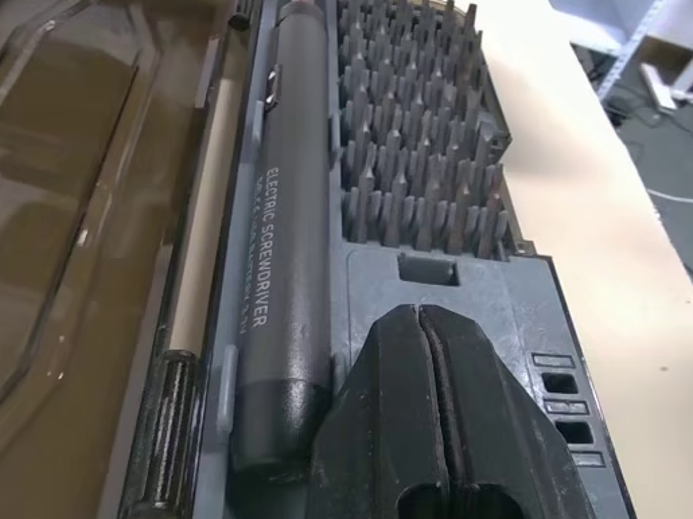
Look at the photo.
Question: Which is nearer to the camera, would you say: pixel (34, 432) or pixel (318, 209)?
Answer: pixel (34, 432)

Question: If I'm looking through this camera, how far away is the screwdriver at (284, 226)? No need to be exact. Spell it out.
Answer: eleven centimetres

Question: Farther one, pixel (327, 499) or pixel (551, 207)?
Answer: pixel (551, 207)

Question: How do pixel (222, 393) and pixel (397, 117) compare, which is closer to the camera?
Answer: pixel (222, 393)

